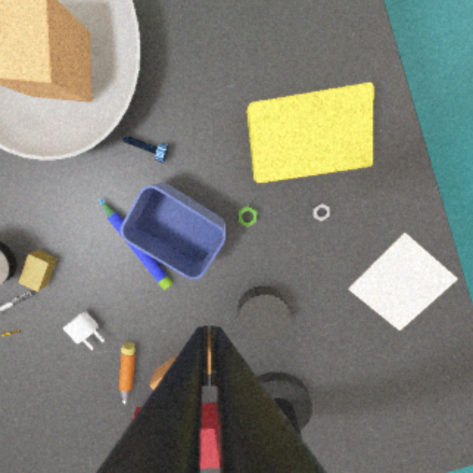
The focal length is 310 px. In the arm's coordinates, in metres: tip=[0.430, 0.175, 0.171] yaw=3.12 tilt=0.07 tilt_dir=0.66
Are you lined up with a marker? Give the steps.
Marker: pixel (143, 258)
Where the gripper would land: (219, 224)
Offset right in the image ≈ -0.086 m
Offset up in the image ≈ -0.037 m
Image right, in the arm's axes = (cos(yaw), sin(yaw)) = (cos(3.12), sin(3.12)) = (-1.000, 0.022)
Image up, in the arm's axes = (-sin(yaw), cos(yaw)) = (-0.022, -1.000)
Move = offset right · image right + offset up · image up = -0.086 · (-1.000, 0.022) + (-0.037) · (-0.022, -1.000) = (0.087, 0.035) m
Goal = tip + move = (0.430, 0.175) + (0.087, 0.035) = (0.517, 0.210) m
Length of the move = √(0.087² + 0.035²) = 0.094 m
Lined up (within 0.02 m)? 0.094 ≥ 0.02, so no
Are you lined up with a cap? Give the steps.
Cap: pixel (263, 313)
Where the gripper would land: (219, 224)
Offset right in the image ≈ 0.049 m
Offset up in the image ≈ -0.095 m
Image right, in the arm's axes = (cos(yaw), sin(yaw)) = (cos(3.12), sin(3.12)) = (-1.000, 0.022)
Image up, in the arm's axes = (-sin(yaw), cos(yaw)) = (-0.022, -1.000)
Move = offset right · image right + offset up · image up = 0.049 · (-1.000, 0.022) + (-0.095) · (-0.022, -1.000) = (-0.047, 0.096) m
Goal = tip + move = (0.430, 0.175) + (-0.047, 0.096) = (0.383, 0.271) m
Length of the move = √((-0.047)² + 0.096²) = 0.107 m
Lined up (within 0.02 m)? 0.107 ≥ 0.02, so no
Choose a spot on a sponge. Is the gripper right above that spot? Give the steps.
Sponge: pixel (311, 133)
Where the gripper would land: (219, 224)
Offset right in the image ≈ 0.084 m
Offset up in the image ≈ 0.091 m
Image right, in the arm's axes = (cos(yaw), sin(yaw)) = (cos(3.12), sin(3.12)) = (-1.000, 0.022)
Image up, in the arm's axes = (-sin(yaw), cos(yaw)) = (-0.022, -1.000)
Move = offset right · image right + offset up · image up = 0.084 · (-1.000, 0.022) + 0.091 · (-0.022, -1.000) = (-0.086, -0.089) m
Goal = tip + move = (0.430, 0.175) + (-0.086, -0.089) = (0.344, 0.086) m
Length of the move = √((-0.086)² + (-0.089)²) = 0.124 m
Lined up (within 0.02 m)? 0.124 ≥ 0.02, so no
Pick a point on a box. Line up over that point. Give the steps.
Box: pixel (27, 41)
Where the gripper would land: (219, 224)
Offset right in the image ≈ -0.143 m
Offset up in the image ≈ 0.152 m
Image right, in the arm's axes = (cos(yaw), sin(yaw)) = (cos(3.12), sin(3.12)) = (-1.000, 0.022)
Image up, in the arm's axes = (-sin(yaw), cos(yaw)) = (-0.022, -1.000)
Move = offset right · image right + offset up · image up = -0.143 · (-1.000, 0.022) + 0.152 · (-0.022, -1.000) = (0.140, -0.155) m
Goal = tip + move = (0.430, 0.175) + (0.140, -0.155) = (0.570, 0.020) m
Length of the move = √(0.140² + (-0.155)²) = 0.209 m
Lined up before moving (within 0.02 m)? 0.209 ≥ 0.02, so no
